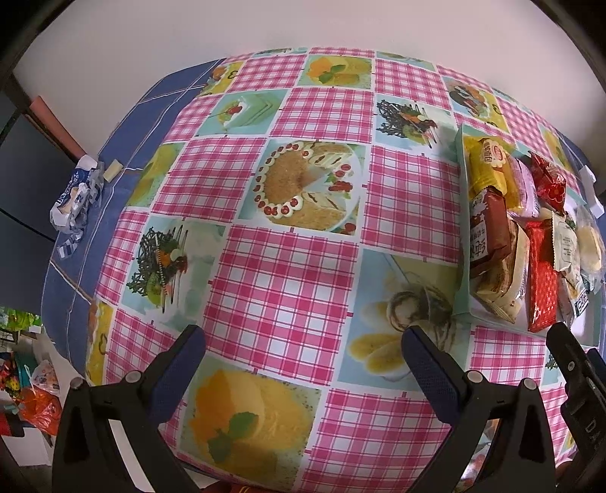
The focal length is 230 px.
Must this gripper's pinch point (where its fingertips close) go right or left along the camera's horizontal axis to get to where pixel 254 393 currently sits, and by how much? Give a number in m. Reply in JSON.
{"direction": "left", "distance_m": 0.039}

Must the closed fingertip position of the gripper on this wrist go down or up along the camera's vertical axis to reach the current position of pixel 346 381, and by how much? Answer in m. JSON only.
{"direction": "down", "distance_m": 0.060}

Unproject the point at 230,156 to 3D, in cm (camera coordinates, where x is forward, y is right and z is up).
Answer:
(25.1, -8.5, 12.5)

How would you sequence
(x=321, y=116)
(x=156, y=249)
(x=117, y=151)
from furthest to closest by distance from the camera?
(x=117, y=151) → (x=321, y=116) → (x=156, y=249)

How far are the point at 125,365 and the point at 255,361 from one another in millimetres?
162

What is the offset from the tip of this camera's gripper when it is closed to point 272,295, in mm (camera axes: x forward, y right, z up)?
(62, -25, 5)

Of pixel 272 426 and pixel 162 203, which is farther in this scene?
pixel 162 203

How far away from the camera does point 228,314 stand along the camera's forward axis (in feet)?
0.630

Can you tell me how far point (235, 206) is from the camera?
0.226 m

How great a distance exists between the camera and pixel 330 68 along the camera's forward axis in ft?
0.940

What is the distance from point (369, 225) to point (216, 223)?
0.486 feet

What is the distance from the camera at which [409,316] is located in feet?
0.567

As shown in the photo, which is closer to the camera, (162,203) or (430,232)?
(430,232)

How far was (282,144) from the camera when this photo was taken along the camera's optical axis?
24.4 cm

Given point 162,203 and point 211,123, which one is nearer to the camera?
point 162,203

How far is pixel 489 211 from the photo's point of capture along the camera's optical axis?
13.7cm

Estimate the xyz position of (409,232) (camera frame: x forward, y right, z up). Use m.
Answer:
(0.195, 0.097, 0.026)

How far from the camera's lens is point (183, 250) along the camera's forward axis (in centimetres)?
21.8

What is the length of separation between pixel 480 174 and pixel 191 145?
351 millimetres

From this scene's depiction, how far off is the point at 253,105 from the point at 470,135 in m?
0.297

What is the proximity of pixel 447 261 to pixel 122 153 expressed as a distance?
0.528 meters

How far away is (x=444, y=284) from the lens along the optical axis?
0.579 ft

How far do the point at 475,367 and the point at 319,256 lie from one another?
177mm

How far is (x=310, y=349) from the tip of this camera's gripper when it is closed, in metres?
0.057

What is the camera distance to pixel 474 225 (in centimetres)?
15.8

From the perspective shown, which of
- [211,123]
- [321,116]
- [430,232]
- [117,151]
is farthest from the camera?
[117,151]

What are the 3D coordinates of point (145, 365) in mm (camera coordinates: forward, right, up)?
(184, -163, -109)
